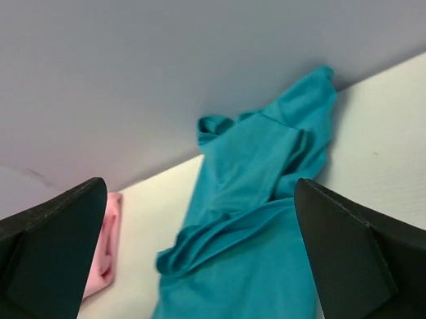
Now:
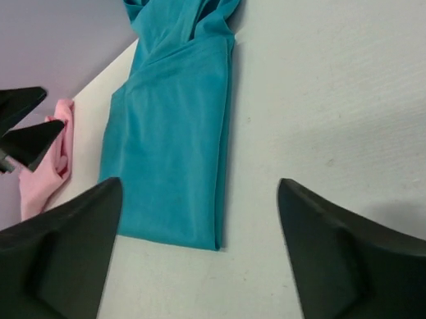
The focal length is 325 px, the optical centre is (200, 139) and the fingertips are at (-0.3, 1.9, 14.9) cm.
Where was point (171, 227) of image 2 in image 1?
out of view
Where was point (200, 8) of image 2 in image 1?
[285, 163]
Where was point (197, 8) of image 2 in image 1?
[282, 163]
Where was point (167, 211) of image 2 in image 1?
out of view
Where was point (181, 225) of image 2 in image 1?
out of view
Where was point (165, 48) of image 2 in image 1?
[241, 190]
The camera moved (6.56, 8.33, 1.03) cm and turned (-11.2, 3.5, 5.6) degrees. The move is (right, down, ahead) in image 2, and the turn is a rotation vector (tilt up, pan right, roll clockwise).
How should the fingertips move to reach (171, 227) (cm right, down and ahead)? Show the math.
In image 1: out of view, so can't triangulate
Depth by eye ≈ 28.0 cm
Right of the camera = (x - centre x) · depth / focal length = (171 - 200) · 28.0 / 325 = -2.5 cm
Down from the camera = (y - centre y) · depth / focal length = (227 - 139) · 28.0 / 325 = 7.6 cm
Offset = (right, down, depth) - fingertips = (-2.5, 7.6, 28.0) - (-0.3, 1.9, 14.9) = (-2.2, 5.7, 13.1) cm
If I closed now, would that point be between the fingertips? no
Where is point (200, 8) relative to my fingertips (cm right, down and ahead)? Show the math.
In image 1: (285, 163)
Lens distortion: small
With the camera's turn undone = (285, 163) rotated by (11.2, -3.5, -5.6) degrees = (263, 92)
Parallax in y = 92 - 8 = 84 px
Pixels from centre = 92 - 139 = -47 px
Depth = (focal length · move down - pixels from centre · move ahead) / parallax = (325 · 8.33 - (-47) · 1.03) / 84 = (2707.25 - (-48.41)) / 84 = 2755.66 / 84 = 32.8 cm
Right of the camera = (x - centre x) · depth / focal length = (200 - 200) · 32.8 / 325 = 0.0 cm
Down from the camera = (y - centre y) · depth / focal length = (8 - 139) · 32.8 / 325 = -13.2 cm
Offset = (right, down, depth) - fingertips = (0.0, -13.2, 32.8) - (-0.3, 1.9, 14.9) = (0.3, -15.1, 17.9) cm
If I closed now, would that point be between the fingertips? no
